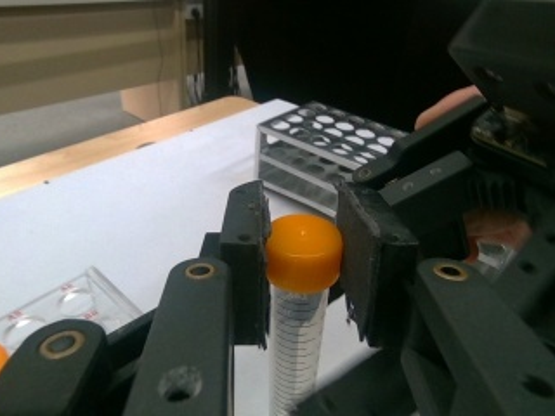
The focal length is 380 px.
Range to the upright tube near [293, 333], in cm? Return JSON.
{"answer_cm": 11.3}
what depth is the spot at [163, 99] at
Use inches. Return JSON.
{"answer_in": 69.5}
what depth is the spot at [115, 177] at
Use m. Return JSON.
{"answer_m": 0.398}
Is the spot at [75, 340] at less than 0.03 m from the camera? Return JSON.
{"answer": false}
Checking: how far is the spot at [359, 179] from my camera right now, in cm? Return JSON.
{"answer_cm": 14.0}
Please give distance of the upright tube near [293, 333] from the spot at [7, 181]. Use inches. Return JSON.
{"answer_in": 17.0}
